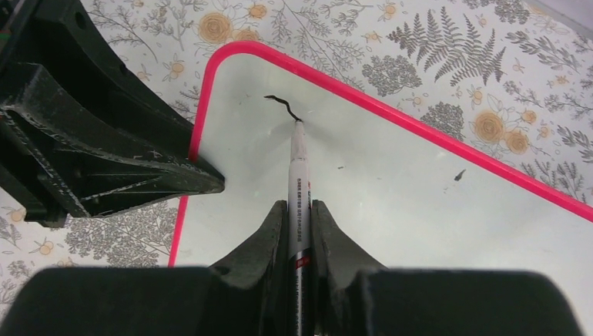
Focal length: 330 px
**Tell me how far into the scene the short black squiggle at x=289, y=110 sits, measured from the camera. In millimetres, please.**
About 177 mm.

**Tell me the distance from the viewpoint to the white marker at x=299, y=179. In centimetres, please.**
The camera is 14.8 cm from the white marker at x=299, y=179.

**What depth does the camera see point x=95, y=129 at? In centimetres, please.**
Roughly 15.5 cm.

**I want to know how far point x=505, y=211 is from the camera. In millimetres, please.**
Somewhere near 176 mm.

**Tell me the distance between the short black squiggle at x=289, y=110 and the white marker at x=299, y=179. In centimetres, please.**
Looks like 4.6 cm.

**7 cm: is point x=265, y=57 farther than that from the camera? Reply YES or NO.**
YES

